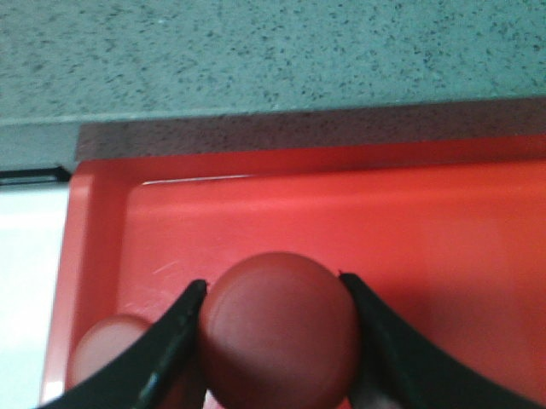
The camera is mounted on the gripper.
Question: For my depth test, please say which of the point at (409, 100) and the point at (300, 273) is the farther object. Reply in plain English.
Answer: In terms of distance to the camera, between the point at (409, 100) and the point at (300, 273) the larger belongs to the point at (409, 100).

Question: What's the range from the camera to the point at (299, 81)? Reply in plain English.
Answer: The point at (299, 81) lies at roughly 18.9 cm from the camera.

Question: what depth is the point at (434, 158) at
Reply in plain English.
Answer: The estimated depth of the point at (434, 158) from the camera is 26.3 cm.

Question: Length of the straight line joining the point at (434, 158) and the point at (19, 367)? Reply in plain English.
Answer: The distance from the point at (434, 158) to the point at (19, 367) is 27.2 cm.

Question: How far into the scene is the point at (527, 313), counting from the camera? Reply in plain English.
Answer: The point at (527, 313) lies at roughly 23.5 cm from the camera.

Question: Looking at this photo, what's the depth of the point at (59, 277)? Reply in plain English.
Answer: The picture puts the point at (59, 277) at a depth of 22.8 cm.

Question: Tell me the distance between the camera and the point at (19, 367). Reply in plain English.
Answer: The distance from the camera to the point at (19, 367) is 23.7 cm.

